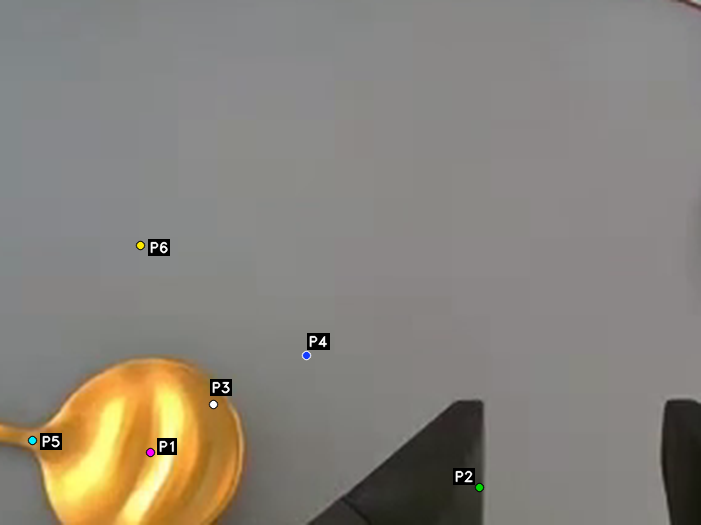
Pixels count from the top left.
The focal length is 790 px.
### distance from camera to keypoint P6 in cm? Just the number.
23.5

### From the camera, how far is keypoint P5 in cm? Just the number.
21.5

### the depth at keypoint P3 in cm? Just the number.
21.1

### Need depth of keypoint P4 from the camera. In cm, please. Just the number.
23.5

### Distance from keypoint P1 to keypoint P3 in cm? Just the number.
1.9

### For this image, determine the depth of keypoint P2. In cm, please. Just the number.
8.9

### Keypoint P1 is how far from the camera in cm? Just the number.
20.6

